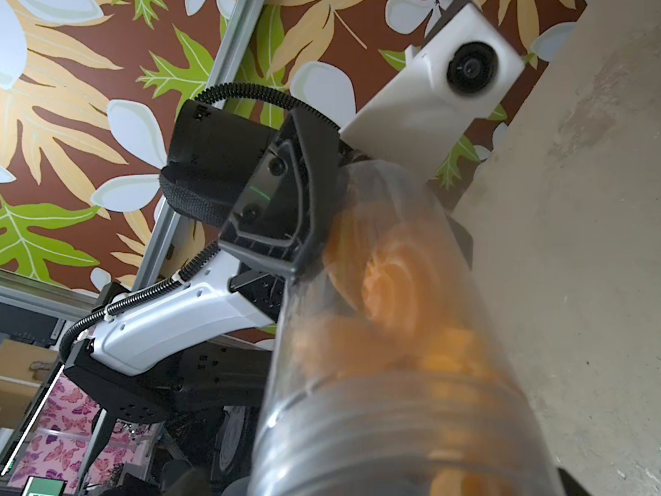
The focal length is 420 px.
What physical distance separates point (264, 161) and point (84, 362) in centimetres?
33.1

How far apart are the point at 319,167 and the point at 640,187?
401 millimetres

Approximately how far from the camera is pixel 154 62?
0.588 meters

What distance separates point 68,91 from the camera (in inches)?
23.40

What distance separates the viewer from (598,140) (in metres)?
0.462

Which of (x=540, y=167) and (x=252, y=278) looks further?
(x=540, y=167)

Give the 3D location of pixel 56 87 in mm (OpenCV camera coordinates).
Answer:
(-355, -196, 591)

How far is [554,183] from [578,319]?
17.5 cm

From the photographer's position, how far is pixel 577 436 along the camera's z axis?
371mm

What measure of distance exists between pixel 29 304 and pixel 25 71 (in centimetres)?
33.3

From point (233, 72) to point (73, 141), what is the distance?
0.247 meters

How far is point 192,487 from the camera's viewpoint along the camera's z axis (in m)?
0.090

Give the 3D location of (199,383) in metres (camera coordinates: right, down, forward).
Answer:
(-0.135, 0.134, 0.452)

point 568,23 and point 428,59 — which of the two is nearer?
point 428,59

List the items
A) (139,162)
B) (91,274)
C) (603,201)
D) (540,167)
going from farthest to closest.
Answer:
(91,274) > (139,162) > (540,167) > (603,201)

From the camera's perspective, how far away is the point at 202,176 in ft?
0.856

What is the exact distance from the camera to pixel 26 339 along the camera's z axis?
0.830 meters

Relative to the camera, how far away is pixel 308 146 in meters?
0.159

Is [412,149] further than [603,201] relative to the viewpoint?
No

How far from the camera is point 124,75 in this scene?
59.1cm

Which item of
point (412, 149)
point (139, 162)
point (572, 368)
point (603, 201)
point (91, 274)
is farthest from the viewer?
point (91, 274)

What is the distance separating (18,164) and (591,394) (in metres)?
0.767

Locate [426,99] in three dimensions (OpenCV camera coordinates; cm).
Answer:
(4.4, -6.2, 18.5)
